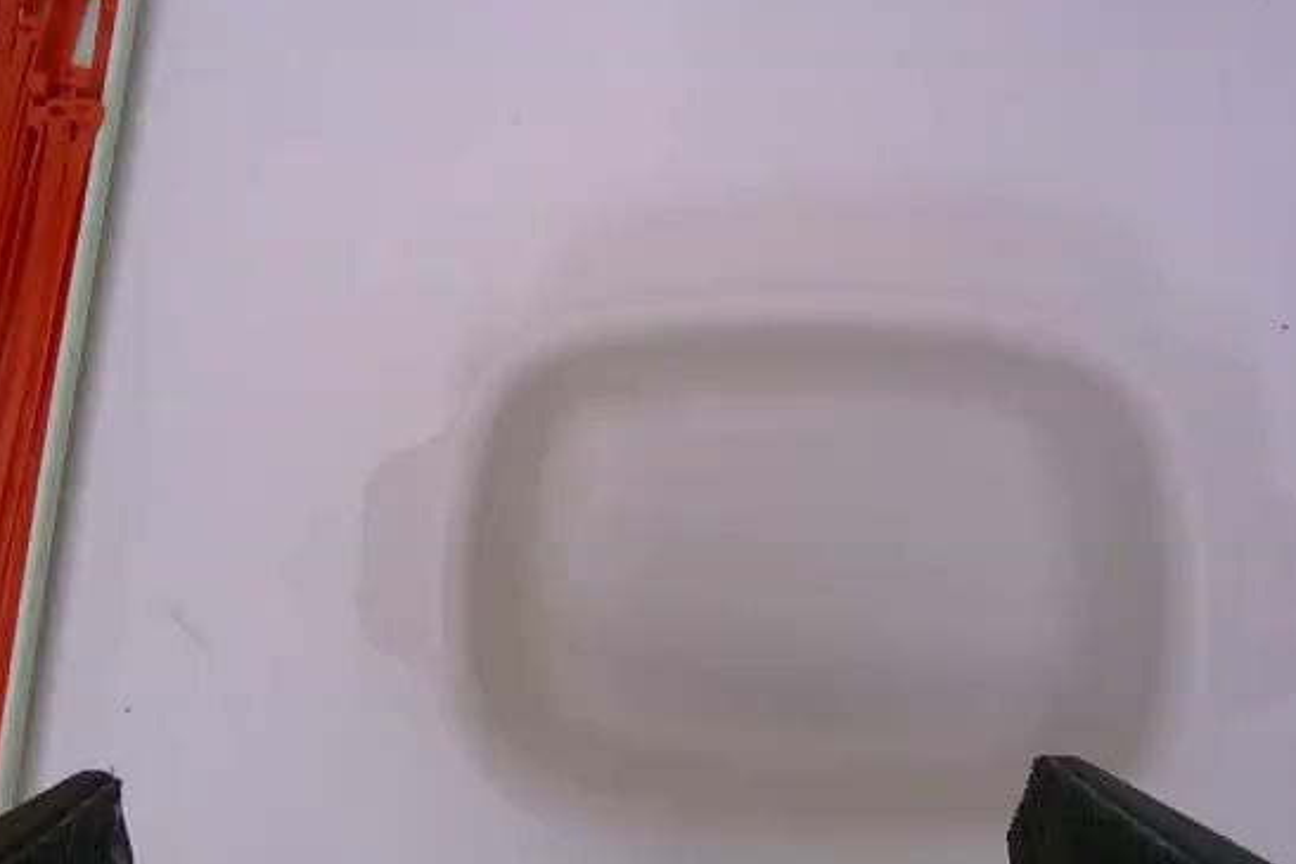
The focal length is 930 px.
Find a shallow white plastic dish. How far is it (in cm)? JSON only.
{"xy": [792, 559], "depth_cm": 28.0}
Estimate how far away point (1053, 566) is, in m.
0.270
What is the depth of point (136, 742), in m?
0.302
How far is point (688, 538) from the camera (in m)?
0.285
